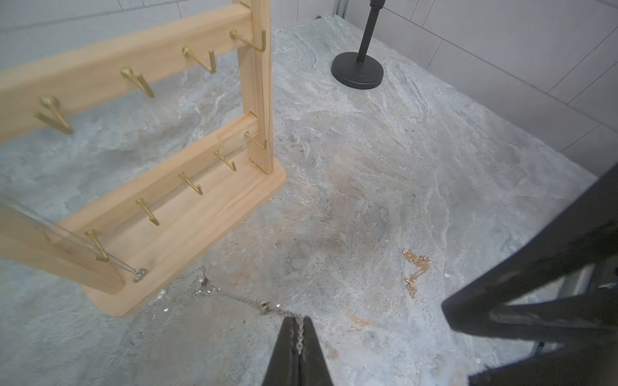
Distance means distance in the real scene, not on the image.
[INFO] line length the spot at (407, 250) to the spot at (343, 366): 14.7 cm
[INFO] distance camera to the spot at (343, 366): 20.8 cm
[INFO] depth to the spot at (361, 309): 23.5 cm
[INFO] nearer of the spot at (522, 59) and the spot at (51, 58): the spot at (51, 58)
